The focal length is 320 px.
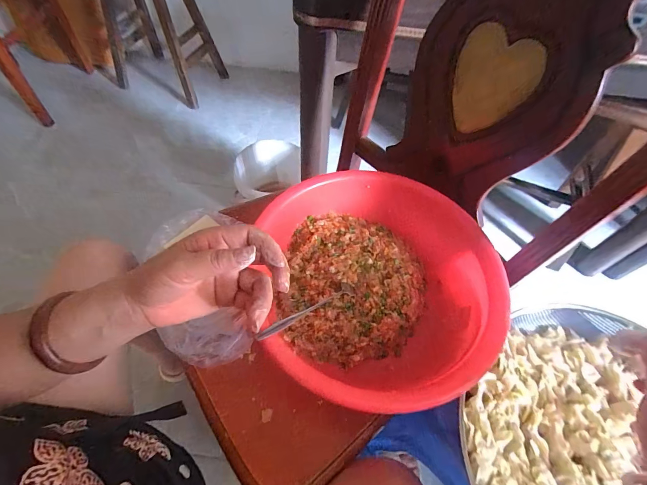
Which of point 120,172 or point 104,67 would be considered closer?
point 120,172

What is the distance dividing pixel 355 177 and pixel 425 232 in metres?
0.141

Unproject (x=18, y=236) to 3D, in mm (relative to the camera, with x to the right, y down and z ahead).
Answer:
(-1070, -20, 1131)

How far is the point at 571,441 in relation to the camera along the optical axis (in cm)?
35.0

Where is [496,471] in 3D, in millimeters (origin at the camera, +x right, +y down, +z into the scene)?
(173, 229, 323)

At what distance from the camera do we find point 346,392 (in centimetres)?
31.4

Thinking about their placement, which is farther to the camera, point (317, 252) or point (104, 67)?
point (104, 67)

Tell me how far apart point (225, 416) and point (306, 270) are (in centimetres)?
21.0

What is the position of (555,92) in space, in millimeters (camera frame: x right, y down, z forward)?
(253, -163, 352)

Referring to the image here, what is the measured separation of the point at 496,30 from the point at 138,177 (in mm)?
1338

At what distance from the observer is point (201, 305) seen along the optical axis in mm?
291

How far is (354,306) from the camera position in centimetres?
44.2

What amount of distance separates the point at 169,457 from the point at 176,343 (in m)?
0.129

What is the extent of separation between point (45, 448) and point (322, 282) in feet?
1.032

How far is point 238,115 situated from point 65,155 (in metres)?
0.771

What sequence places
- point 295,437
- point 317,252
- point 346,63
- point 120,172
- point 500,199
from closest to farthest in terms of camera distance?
point 295,437
point 317,252
point 346,63
point 500,199
point 120,172

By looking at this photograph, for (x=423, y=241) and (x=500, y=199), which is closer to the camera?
(x=423, y=241)

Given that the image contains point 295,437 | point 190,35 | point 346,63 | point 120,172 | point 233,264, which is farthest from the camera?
point 190,35

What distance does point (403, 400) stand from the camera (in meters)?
0.311

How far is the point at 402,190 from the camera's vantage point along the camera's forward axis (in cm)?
49.0

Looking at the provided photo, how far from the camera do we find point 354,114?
1.909ft

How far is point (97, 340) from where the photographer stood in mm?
287

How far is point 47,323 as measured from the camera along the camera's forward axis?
0.267 metres
